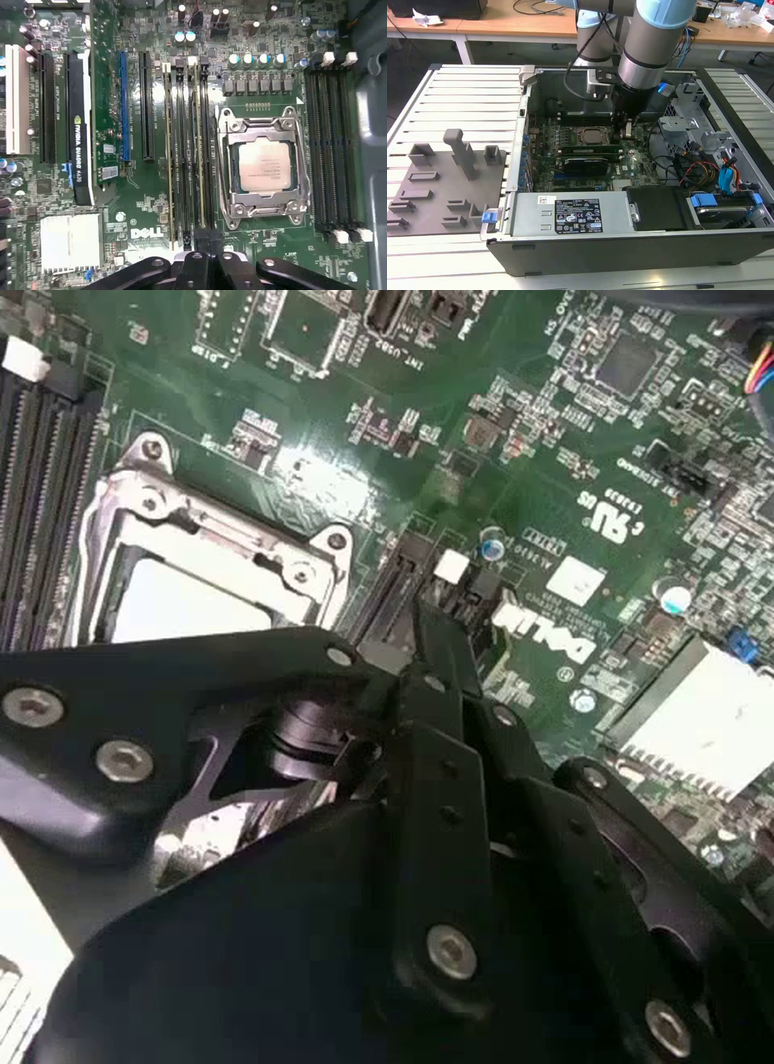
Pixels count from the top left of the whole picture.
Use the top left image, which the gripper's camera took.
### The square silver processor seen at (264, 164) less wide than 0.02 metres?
No

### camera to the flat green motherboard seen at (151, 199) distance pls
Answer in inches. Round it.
Depth: 8 inches.

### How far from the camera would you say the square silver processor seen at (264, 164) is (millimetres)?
Maybe 198 millimetres.

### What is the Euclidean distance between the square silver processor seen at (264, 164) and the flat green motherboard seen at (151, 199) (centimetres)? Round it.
My estimate is 10 centimetres.

